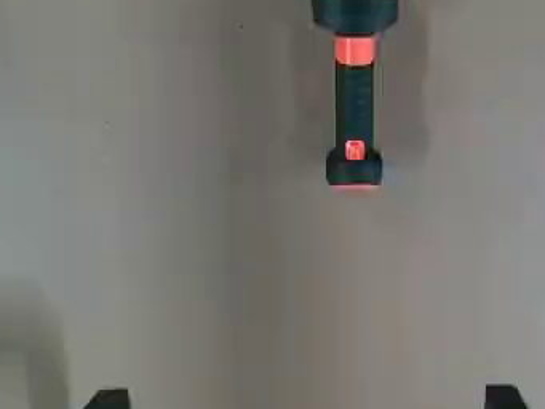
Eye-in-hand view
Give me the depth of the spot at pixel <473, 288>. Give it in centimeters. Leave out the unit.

58.7

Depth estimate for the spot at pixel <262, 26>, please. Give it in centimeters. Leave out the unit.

55.8

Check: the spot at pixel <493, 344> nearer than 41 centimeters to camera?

nope

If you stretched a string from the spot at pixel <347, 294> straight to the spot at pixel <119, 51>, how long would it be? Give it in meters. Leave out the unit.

0.312

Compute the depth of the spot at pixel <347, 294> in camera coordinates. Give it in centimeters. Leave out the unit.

60.3

